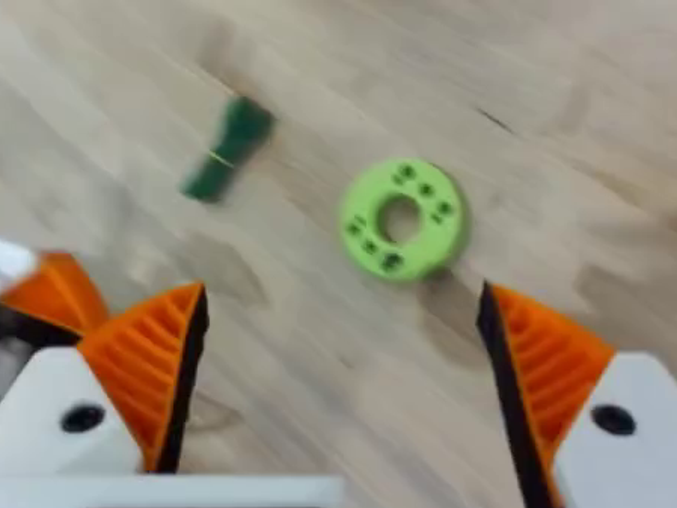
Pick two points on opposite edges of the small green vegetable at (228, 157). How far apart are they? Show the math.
Actual size ≈ 9.1 cm
Opposite edges: (205, 201), (257, 104)
Size in the image = sqrt((257 - 205)^2 + (201 - 104)^2) = 110 px
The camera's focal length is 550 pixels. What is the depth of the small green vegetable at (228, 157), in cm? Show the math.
Distance from the camera = focal length * actual size / size in the image = 550 * 9.1 / 110 = 45.5 cm
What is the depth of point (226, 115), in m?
0.439
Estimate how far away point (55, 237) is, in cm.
56.3
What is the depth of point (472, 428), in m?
0.399
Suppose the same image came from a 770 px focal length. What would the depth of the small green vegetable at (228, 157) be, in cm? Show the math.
Distance from the camera = focal length * actual size / size in the image = 770 * 9.1 / 110 = 63.7 cm
